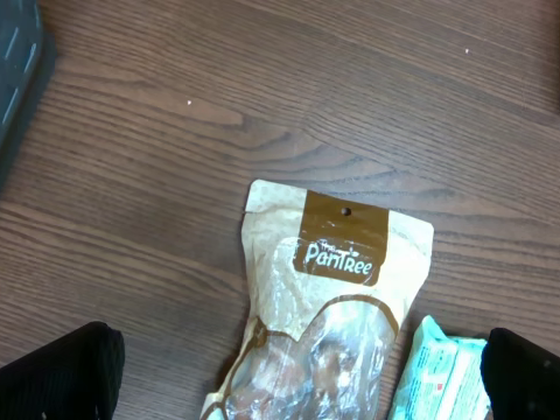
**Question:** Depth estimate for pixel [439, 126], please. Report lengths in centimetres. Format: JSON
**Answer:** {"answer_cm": 31.5}

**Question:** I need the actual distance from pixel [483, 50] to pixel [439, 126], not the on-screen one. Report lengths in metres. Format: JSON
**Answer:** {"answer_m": 0.081}

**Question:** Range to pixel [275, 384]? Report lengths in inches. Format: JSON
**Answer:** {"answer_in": 10.6}

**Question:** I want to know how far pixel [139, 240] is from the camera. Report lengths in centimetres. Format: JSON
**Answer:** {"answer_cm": 30.0}

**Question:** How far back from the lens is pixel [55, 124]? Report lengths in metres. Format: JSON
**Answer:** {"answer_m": 0.300}

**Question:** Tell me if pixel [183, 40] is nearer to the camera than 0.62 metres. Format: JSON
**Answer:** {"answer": true}

